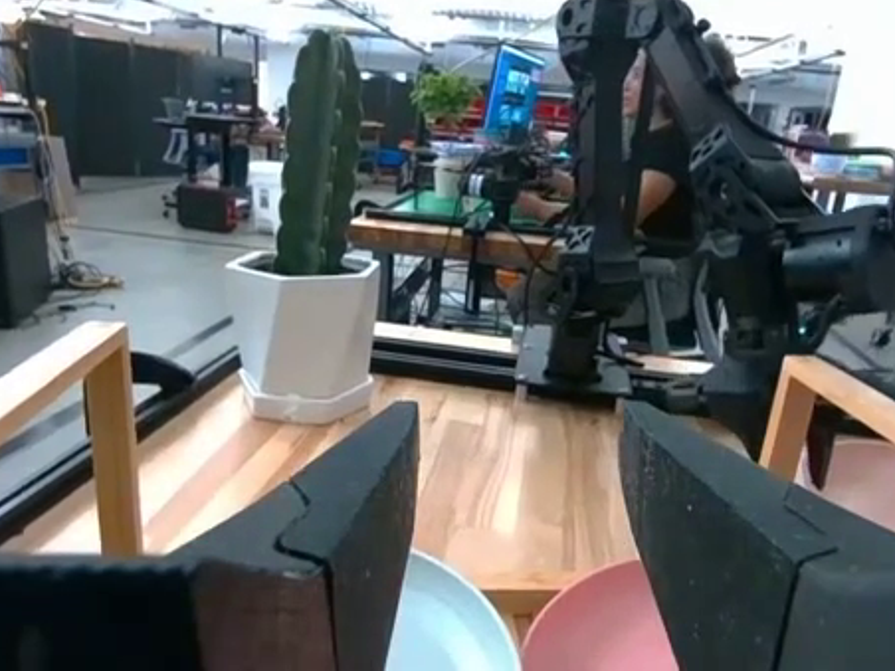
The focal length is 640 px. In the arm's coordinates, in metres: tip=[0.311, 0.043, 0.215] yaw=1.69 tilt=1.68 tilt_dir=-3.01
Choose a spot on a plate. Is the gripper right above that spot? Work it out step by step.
Plate: pixel (450, 638)
Spot straight below the gripper: below the picture
Error right in the picture ≈ -0.007 m
Error up in the picture ≈ 0.181 m
Picture right, in the arm's axes = (cos(yaw), sin(yaw)) = (cos(1.69), sin(1.69)) = (-0.119, 0.993)
Picture up, in the arm's axes = (-sin(yaw), cos(yaw)) = (-0.993, -0.119)
Move = error right × picture right + error up × picture up = -0.007 × (-0.119, 0.993) + 0.181 × (-0.993, -0.119) = (-0.179, -0.028) m
Goal = tip + move = (0.311, 0.043) + (-0.179, -0.028) = (0.132, 0.015) m
Length of the move = √((-0.179)² + (-0.028)²) = 0.181 m
Lined up (within 0.02 m)? 0.181 ≥ 0.02, so no
